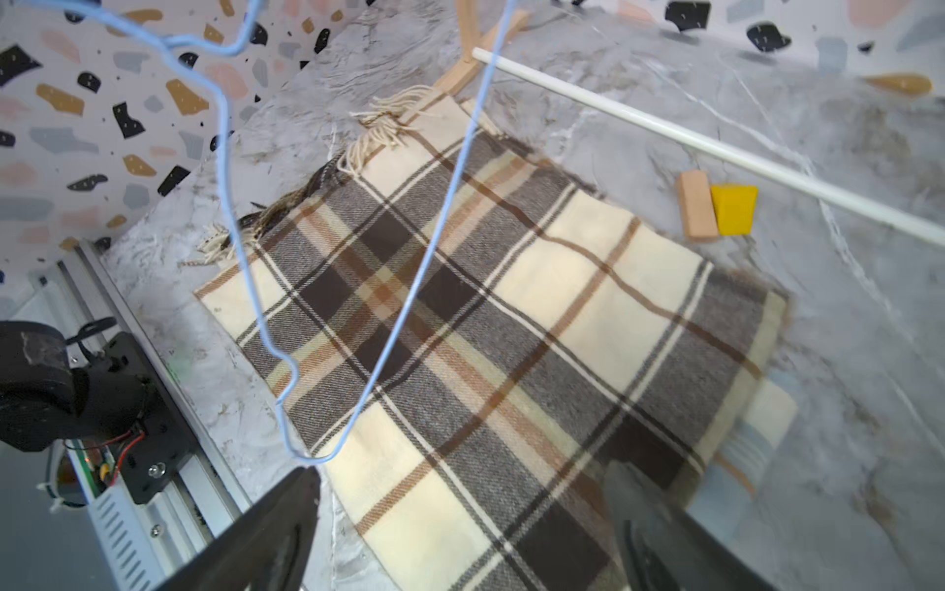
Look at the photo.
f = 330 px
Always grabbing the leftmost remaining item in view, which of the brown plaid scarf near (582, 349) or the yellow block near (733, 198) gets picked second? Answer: the yellow block
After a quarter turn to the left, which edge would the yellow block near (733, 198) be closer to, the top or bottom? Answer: top
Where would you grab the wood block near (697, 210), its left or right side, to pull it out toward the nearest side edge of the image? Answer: right
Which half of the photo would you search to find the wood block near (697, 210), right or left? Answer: right
